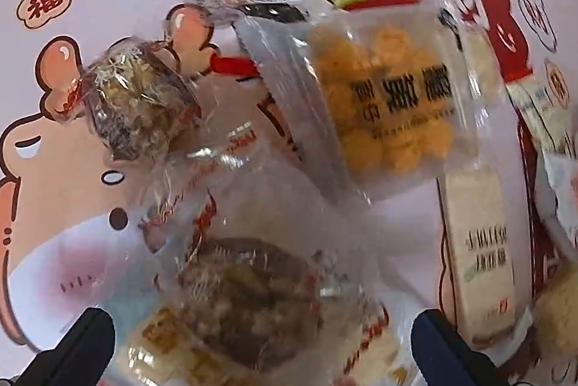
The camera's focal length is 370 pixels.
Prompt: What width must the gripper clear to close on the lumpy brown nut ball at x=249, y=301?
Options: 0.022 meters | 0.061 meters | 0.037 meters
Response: 0.061 meters

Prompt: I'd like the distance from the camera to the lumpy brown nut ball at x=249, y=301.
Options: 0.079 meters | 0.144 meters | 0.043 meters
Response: 0.144 meters

